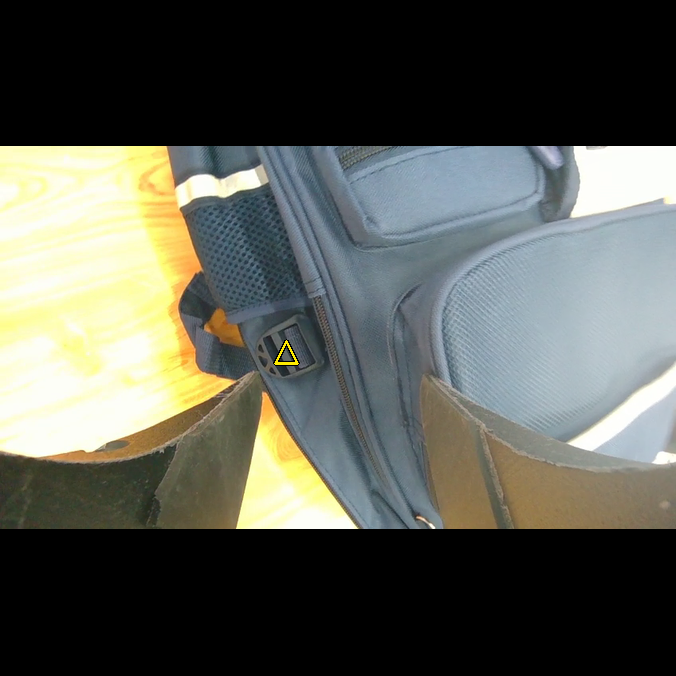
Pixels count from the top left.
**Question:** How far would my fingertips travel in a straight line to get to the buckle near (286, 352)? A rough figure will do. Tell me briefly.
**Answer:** Close to 4 cm.

